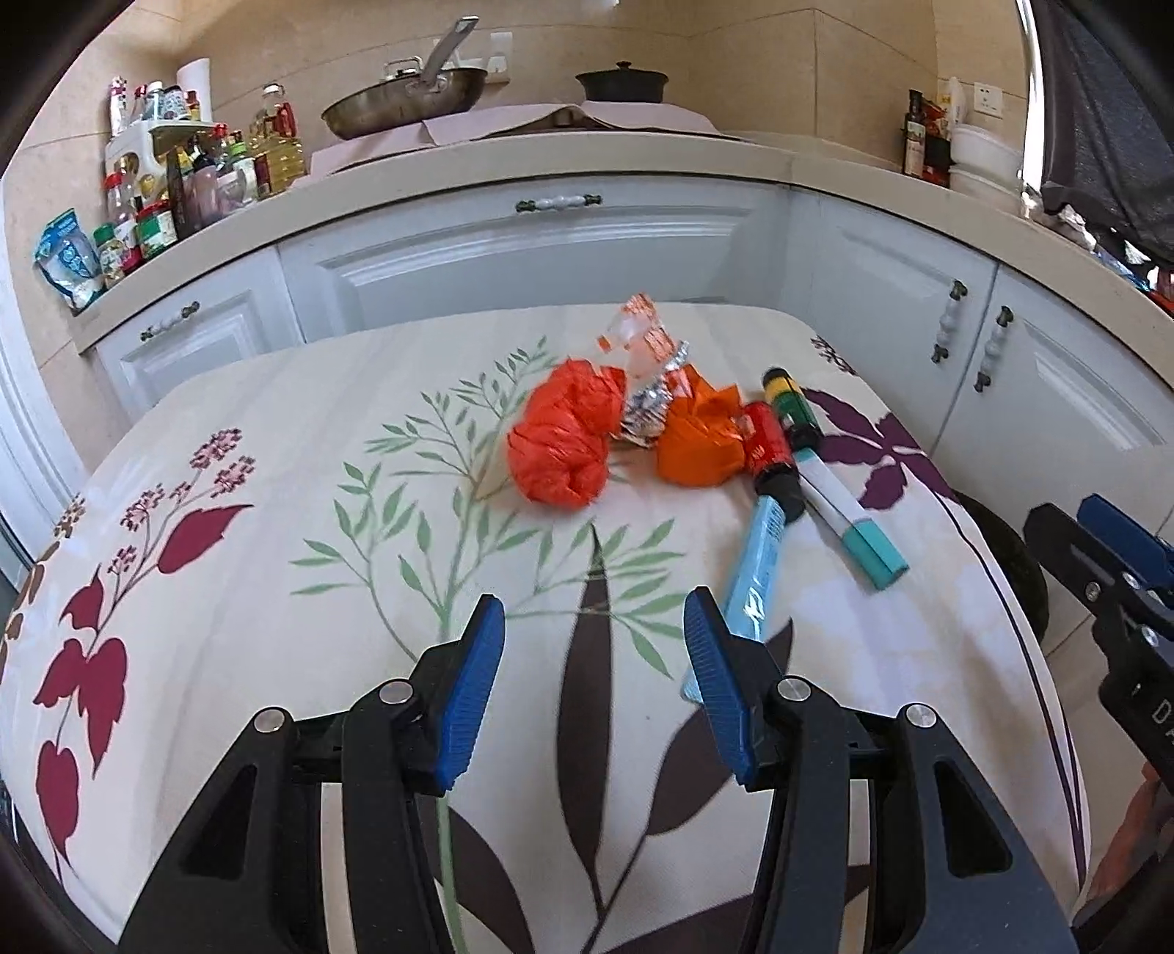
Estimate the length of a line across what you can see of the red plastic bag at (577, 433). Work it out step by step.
Physical span ≈ 4.0 cm
Opposite edges: (520, 421), (608, 441)
Span in the image = √((608 - 520)² + (441 - 421)²) = 90 px
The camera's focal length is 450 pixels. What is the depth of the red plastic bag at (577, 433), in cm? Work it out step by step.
Distance = focal length × physical span / span in the image = 450 × 4.0 / 90 = 20.0 cm
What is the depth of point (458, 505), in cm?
20.9
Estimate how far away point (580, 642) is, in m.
0.156
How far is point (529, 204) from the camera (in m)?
0.499
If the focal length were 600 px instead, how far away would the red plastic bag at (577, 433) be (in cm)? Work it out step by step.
Distance = focal length × physical span / span in the image = 600 × 4.0 / 90 = 26.7 cm
